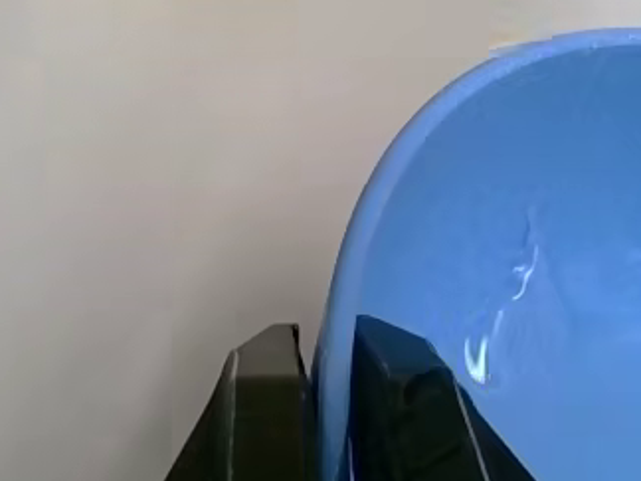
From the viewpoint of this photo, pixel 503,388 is 0.142 m away.
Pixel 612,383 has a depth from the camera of 0.147 m.
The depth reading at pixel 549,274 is 0.143 m.
